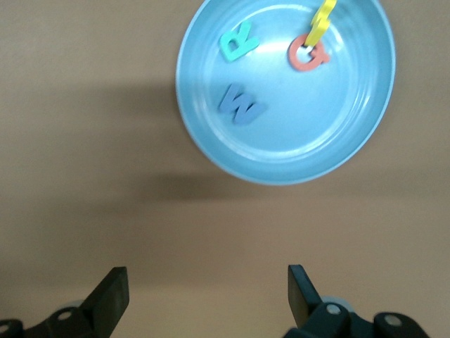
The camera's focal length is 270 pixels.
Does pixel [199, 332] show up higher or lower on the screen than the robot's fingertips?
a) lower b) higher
a) lower
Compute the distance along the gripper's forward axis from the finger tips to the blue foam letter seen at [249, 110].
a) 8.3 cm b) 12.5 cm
b) 12.5 cm
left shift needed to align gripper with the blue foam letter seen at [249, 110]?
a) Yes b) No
b) No
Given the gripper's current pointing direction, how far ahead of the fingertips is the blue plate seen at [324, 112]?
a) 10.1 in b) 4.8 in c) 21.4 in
b) 4.8 in
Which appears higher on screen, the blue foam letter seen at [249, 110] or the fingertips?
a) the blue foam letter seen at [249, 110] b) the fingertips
a) the blue foam letter seen at [249, 110]
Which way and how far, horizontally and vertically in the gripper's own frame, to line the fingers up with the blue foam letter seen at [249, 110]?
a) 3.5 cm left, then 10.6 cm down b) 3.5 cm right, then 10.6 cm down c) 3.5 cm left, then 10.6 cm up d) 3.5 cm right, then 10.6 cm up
d) 3.5 cm right, then 10.6 cm up
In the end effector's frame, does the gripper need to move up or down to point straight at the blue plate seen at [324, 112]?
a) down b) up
b) up
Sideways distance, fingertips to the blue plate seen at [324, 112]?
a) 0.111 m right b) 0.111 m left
a) 0.111 m right
